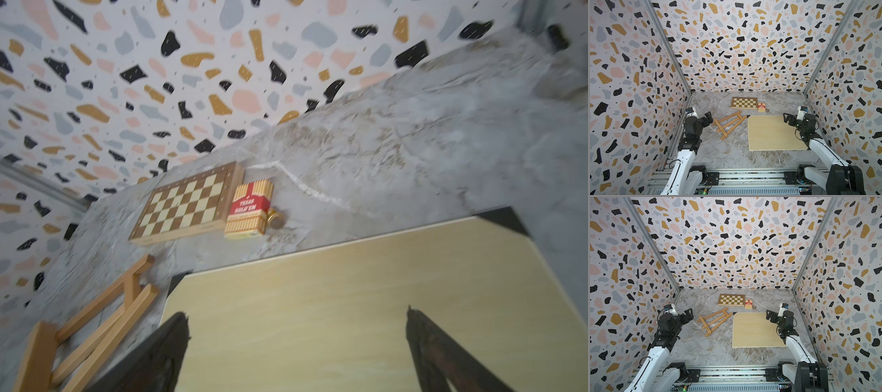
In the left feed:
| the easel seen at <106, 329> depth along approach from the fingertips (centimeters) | 17.1 |
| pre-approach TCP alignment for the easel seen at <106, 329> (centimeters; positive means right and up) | [-31.8, -25.7] |
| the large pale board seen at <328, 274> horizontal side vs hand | right |
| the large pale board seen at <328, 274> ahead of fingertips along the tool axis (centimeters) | 13.5 |
